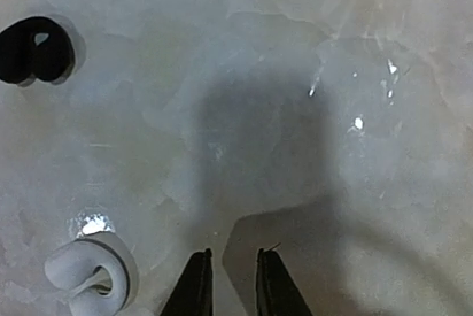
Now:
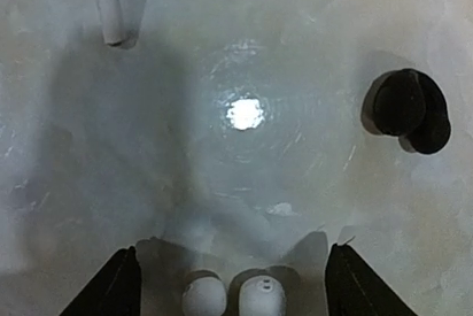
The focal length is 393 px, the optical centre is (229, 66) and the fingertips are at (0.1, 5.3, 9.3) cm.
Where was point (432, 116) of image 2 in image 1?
[28, 51]
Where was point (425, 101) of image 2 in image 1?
[17, 43]
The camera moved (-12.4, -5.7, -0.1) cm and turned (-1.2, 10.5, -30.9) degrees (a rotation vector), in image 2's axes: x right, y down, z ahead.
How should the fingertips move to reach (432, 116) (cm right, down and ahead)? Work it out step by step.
In image 1: (28, 51)
Lens distortion: too large to triangulate
Depth ≈ 10.1 cm
Right of the camera ≈ 5.8 cm
Down from the camera ≈ 1.4 cm
Offset = (right, down, depth) - fingertips = (5.8, 1.4, 10.1) - (0.1, 5.3, 9.3) = (5.7, -3.9, 0.8) cm
Would the fingertips close on that exact spot? no
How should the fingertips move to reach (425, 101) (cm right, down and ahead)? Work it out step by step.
In image 1: (17, 43)
Lens distortion: too large to triangulate
Depth ≈ 10.1 cm
Right of the camera ≈ 5.5 cm
Down from the camera ≈ 1.0 cm
Offset = (right, down, depth) - fingertips = (5.5, 1.0, 10.1) - (0.1, 5.3, 9.3) = (5.4, -4.3, 0.8) cm
Would the fingertips close on that exact spot? no
